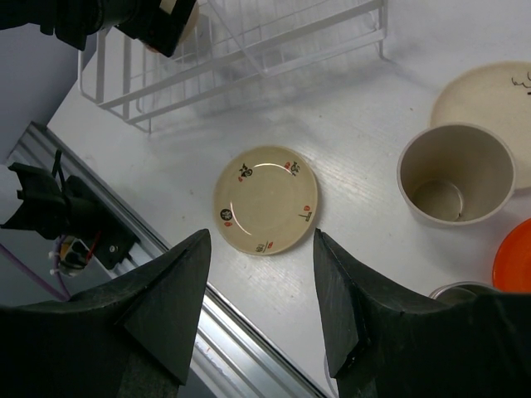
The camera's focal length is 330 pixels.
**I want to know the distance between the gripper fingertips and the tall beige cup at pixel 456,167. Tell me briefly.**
approx 279 mm

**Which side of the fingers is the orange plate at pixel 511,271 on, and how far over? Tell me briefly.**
251 mm right or so.

